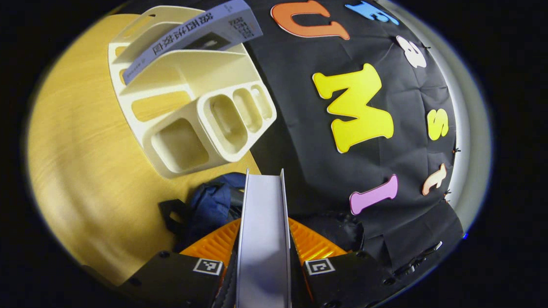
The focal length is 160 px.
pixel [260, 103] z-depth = 0.318 metres
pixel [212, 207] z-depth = 0.259 metres
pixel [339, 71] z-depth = 0.466 metres
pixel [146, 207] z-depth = 0.161 metres
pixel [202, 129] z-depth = 0.159 metres
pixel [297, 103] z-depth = 0.524 metres
